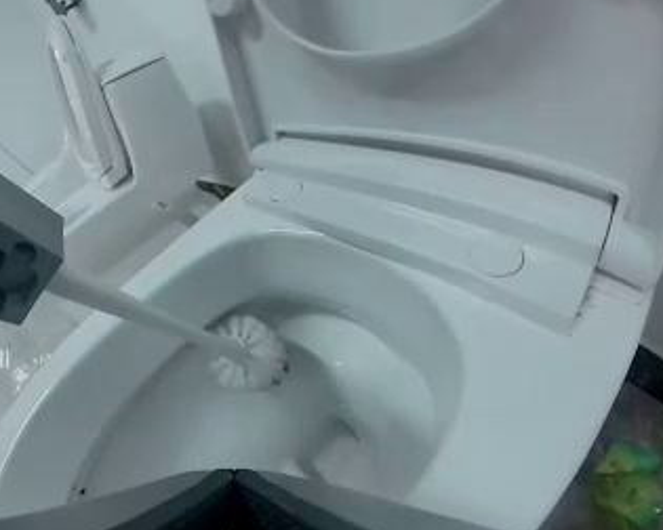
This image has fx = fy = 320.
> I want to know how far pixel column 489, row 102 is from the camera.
19.2cm.
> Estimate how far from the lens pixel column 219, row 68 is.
75.5cm.
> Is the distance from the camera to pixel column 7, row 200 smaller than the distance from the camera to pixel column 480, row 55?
Yep.
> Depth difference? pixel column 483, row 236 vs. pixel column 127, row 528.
16.2cm.
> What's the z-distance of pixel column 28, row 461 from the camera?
15.7cm.
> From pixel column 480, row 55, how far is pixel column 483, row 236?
10.7cm.
